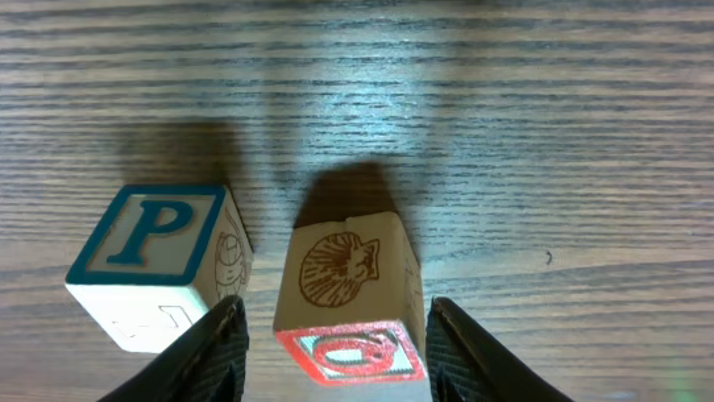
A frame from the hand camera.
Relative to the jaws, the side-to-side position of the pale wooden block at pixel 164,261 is 37 mm left.
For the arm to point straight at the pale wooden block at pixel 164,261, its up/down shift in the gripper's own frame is 13 mm up.
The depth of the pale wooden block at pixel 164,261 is 93 mm.
